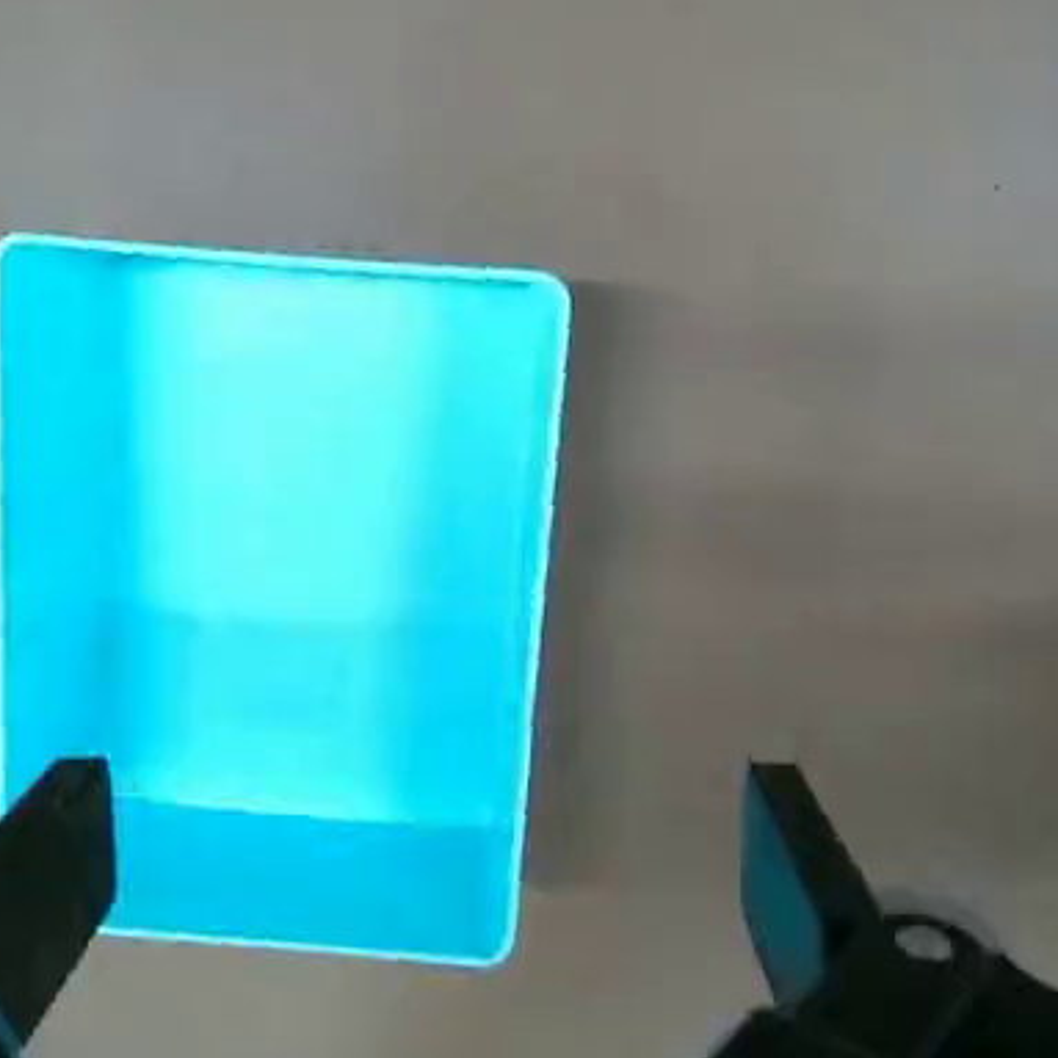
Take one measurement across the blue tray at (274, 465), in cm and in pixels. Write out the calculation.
True size ≈ 33.2 cm
Opposite edges: (232, 940), (282, 257)
Size in pixels = √((282 − 232)² + (940 − 257)²) = 685 px
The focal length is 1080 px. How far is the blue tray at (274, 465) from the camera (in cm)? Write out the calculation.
Depth = focal length × true size / size in pixels = 1080 × 33.2 / 685 = 52.3 cm
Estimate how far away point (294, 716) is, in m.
0.585
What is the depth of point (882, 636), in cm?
57.2
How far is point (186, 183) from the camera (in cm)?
53.7
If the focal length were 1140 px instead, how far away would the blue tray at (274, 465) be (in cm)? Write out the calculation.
Depth = focal length × true size / size in pixels = 1140 × 33.2 / 685 = 55.3 cm
